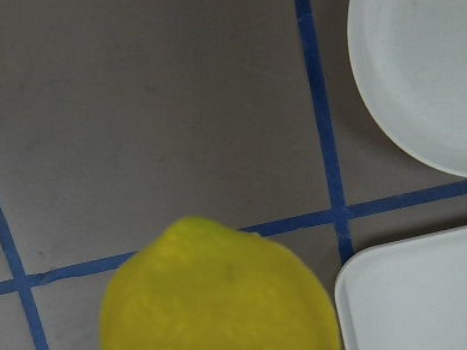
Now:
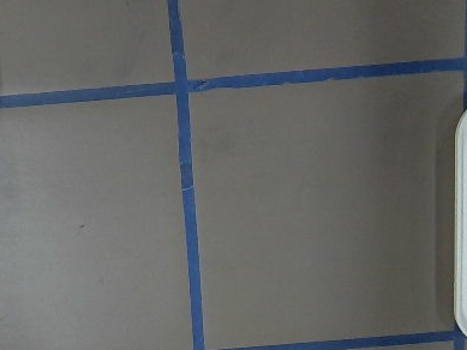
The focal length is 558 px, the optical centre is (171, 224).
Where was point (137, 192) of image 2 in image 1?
out of view
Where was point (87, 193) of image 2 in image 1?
out of view
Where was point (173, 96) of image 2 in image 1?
[15, 293]
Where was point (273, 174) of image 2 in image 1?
out of view
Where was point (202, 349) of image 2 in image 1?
out of view
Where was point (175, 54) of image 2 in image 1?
[7, 252]
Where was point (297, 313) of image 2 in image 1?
out of view
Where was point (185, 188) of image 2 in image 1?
out of view
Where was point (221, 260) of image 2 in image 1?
out of view
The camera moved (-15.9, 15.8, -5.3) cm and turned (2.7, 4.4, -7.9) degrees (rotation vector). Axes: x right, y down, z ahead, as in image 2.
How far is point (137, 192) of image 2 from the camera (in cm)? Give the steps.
Same point in image 1: out of view, so can't triangulate
Depth ~ 47.7 cm
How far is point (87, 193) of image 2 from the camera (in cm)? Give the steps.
Same point in image 1: out of view, so can't triangulate
Depth ~ 47.7 cm
